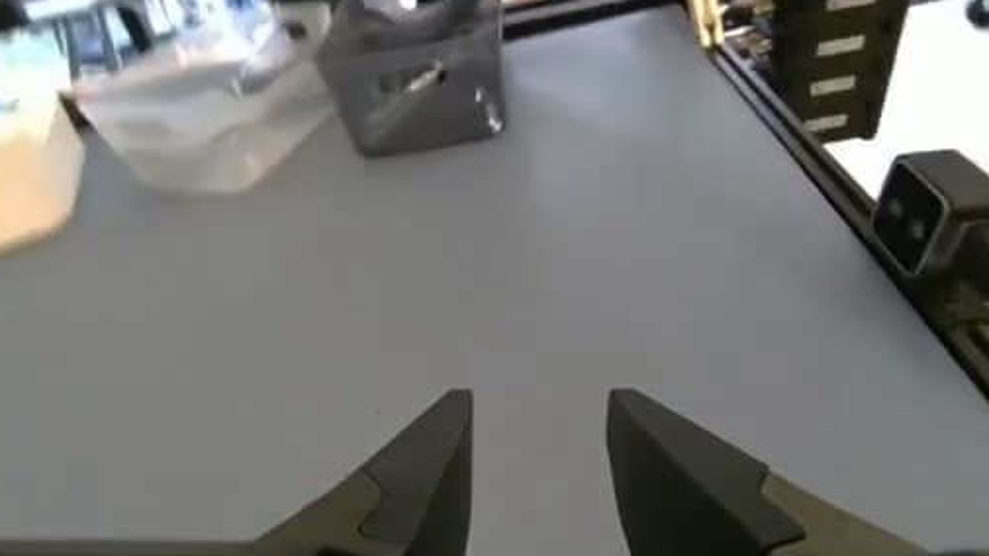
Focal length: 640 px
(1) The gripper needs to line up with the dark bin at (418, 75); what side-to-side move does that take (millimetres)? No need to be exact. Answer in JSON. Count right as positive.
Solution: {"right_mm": -57}
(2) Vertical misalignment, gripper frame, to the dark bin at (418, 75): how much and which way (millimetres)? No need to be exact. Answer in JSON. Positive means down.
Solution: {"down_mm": -55}
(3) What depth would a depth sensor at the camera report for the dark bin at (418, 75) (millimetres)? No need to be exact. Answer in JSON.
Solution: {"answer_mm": 463}
